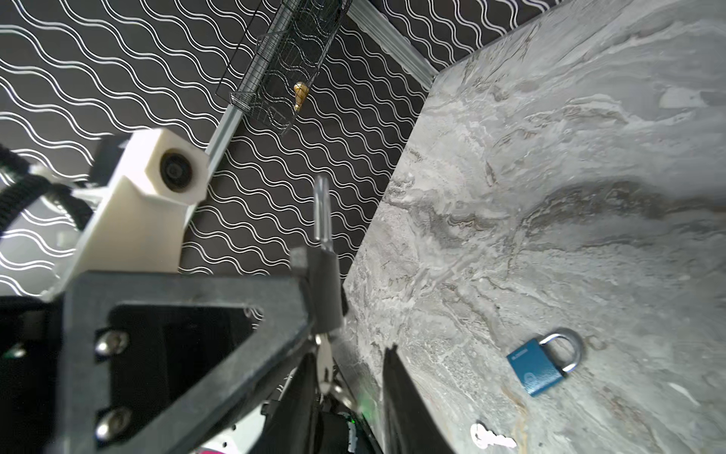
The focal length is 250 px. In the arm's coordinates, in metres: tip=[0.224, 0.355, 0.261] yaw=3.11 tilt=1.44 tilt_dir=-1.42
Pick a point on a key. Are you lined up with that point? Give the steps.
Key: at (485, 439)
Where the gripper would land, going straight down: (347, 365)
Error right in the picture ≈ -0.100 m (measured parallel to the ground, though from here the point appears right of the landing spot)
Error up in the picture ≈ 0.025 m (measured parallel to the ground, though from here the point appears below the landing spot)
Picture right, in the arm's axes = (cos(yaw), sin(yaw)) = (cos(3.11), sin(3.11)) = (-1.000, 0.032)
Picture up, in the arm's axes = (-sin(yaw), cos(yaw)) = (-0.032, -1.000)
Move = error right · picture right + error up · picture up = -0.100 · (-1.000, 0.032) + 0.025 · (-0.032, -1.000) = (0.099, -0.028) m
New position = tip + move = (0.224, 0.355) + (0.099, -0.028) = (0.323, 0.327) m
Length of the move = √(0.099² + (-0.028)²) = 0.103 m
Lined up (within 0.02 m)? 0.103 ≥ 0.02, so no
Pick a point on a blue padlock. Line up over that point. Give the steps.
Blue padlock: at (538, 372)
Where the gripper would land, going straight down: (347, 365)
Error right in the picture ≈ -0.018 m (measured parallel to the ground, though from here the point appears right of the landing spot)
Error up in the picture ≈ 0.055 m (measured parallel to the ground, though from here the point appears below the landing spot)
Picture right, in the arm's axes = (cos(yaw), sin(yaw)) = (cos(3.11), sin(3.11)) = (-1.000, 0.032)
Picture up, in the arm's axes = (-sin(yaw), cos(yaw)) = (-0.032, -1.000)
Move = error right · picture right + error up · picture up = -0.018 · (-1.000, 0.032) + 0.055 · (-0.032, -1.000) = (0.016, -0.056) m
New position = tip + move = (0.224, 0.355) + (0.016, -0.056) = (0.240, 0.299) m
Length of the move = √(0.016² + (-0.056)²) = 0.058 m
Lined up already (within 0.02 m)? 0.058 ≥ 0.02, so no
